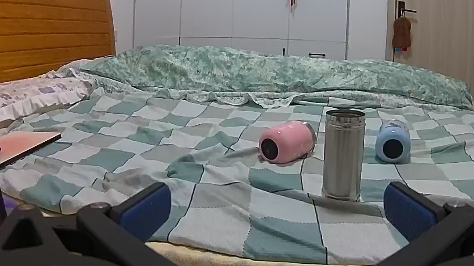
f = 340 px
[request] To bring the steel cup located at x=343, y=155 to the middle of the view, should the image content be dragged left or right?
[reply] Left
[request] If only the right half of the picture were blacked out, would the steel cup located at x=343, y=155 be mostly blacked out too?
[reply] Yes
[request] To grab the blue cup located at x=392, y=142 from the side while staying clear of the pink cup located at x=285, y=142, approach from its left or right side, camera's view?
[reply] Right
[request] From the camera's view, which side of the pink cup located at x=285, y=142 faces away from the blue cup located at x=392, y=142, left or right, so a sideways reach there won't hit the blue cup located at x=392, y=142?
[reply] Left
